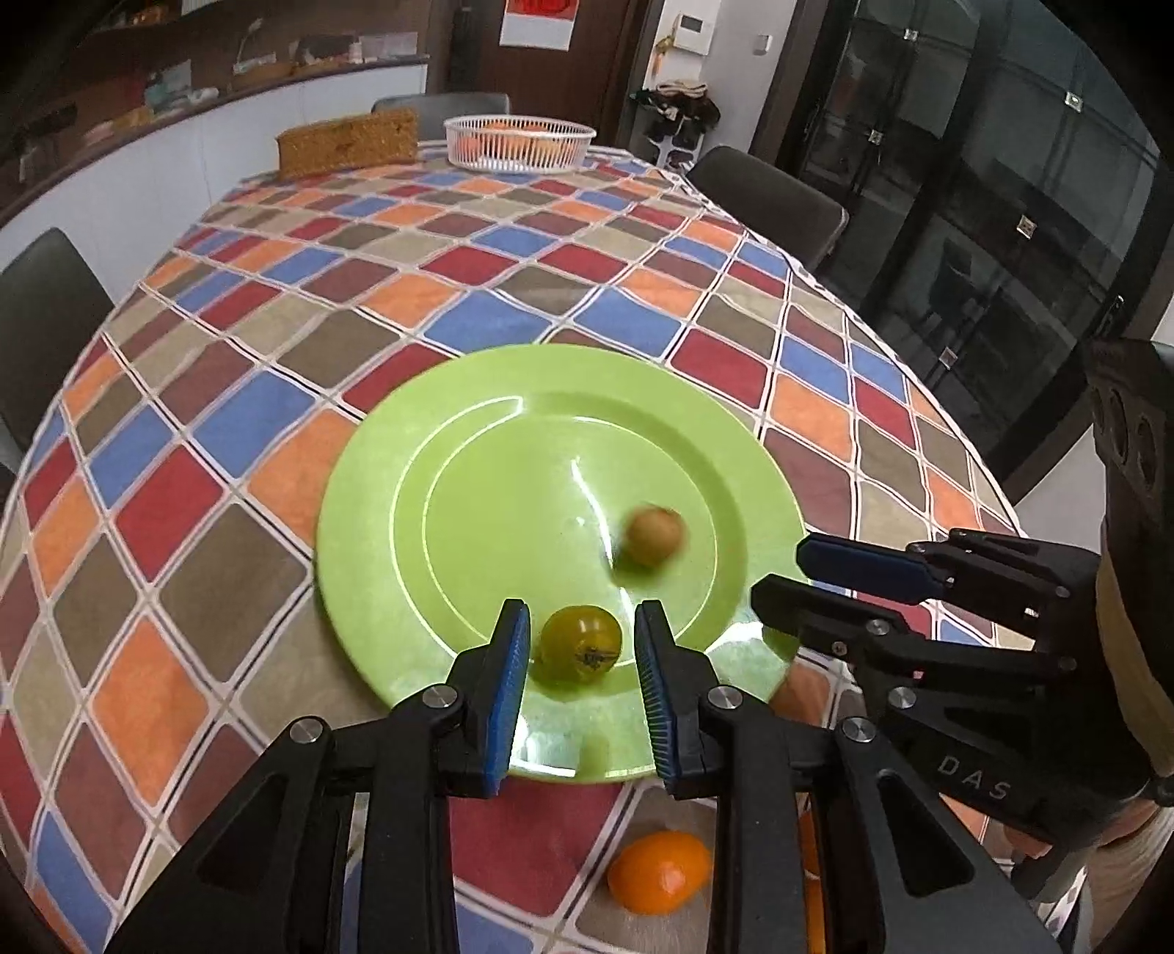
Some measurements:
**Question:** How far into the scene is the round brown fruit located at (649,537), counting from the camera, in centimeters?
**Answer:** Roughly 18 cm from the viewpoint.

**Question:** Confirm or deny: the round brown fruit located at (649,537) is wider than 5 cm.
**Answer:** Nope.

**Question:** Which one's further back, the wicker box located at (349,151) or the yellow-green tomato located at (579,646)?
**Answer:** The wicker box, by depth.

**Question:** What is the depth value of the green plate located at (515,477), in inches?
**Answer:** 8 in from the camera.

